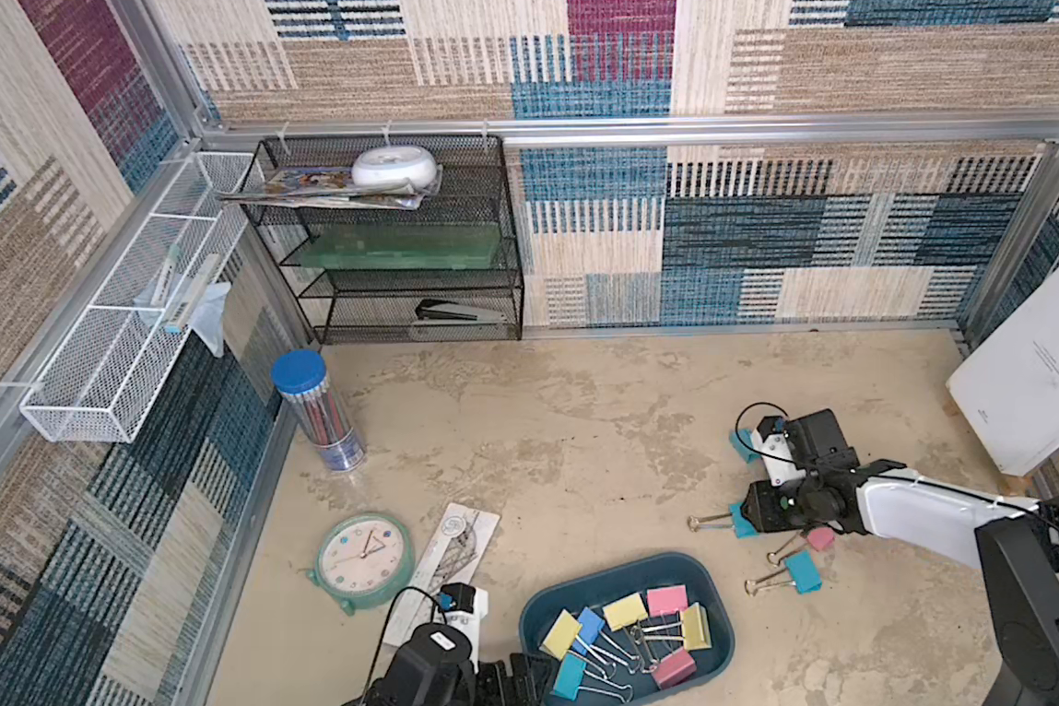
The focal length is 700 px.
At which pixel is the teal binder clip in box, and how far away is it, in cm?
(571, 669), 84.5 cm
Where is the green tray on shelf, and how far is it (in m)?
(403, 248), 0.985 m
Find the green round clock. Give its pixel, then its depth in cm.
(365, 559), 93.6 cm
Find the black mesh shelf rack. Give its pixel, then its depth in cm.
(411, 239), 108.6 cm
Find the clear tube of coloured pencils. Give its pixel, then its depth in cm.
(300, 376), 92.9 cm
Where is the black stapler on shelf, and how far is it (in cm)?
(429, 308), 112.8 cm
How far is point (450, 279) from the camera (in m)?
1.180
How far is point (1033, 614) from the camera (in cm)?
48.7
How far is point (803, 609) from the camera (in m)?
0.914
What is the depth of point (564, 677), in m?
0.839
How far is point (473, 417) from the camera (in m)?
1.133
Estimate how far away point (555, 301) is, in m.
1.222
